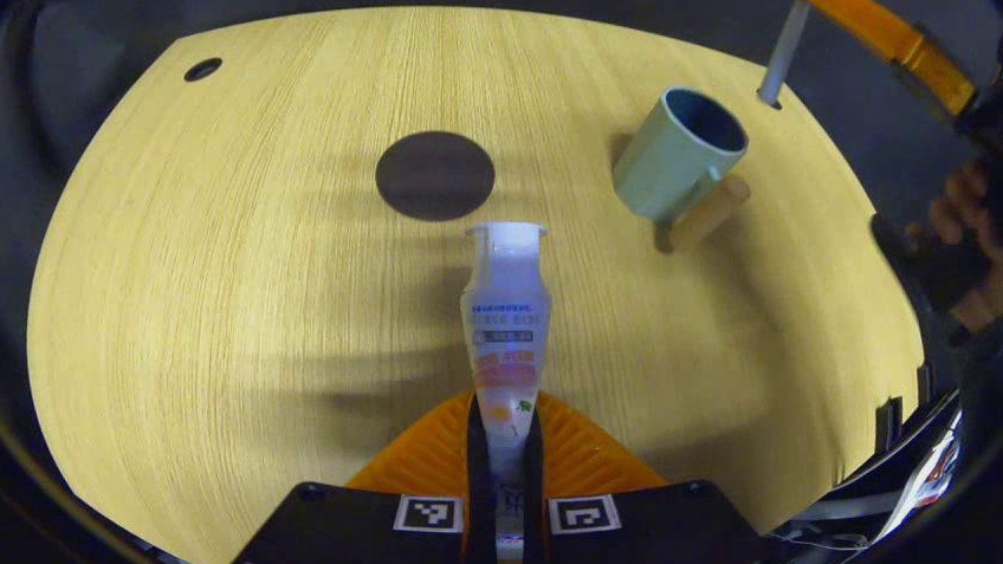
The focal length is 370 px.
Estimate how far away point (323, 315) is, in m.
0.198
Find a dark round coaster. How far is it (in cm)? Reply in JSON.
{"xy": [434, 176], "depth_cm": 26.8}
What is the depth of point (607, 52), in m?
0.439
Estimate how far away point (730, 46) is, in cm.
54.3
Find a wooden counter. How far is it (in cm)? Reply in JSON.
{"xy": [220, 299], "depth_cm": 18.7}
